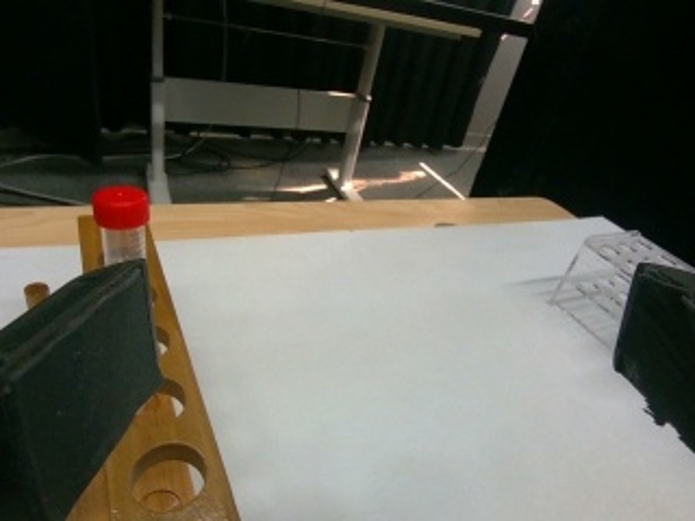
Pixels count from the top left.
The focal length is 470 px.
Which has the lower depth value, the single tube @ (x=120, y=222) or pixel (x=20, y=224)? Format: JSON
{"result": "single tube @ (x=120, y=222)"}
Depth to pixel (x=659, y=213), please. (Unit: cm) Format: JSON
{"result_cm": 115.4}
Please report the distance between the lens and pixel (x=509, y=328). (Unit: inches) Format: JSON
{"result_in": 15.6}
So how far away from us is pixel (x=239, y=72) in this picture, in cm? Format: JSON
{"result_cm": 192.7}
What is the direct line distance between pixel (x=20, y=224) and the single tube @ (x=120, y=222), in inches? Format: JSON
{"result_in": 11.5}
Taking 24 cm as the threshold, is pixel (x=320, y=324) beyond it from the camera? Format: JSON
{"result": true}
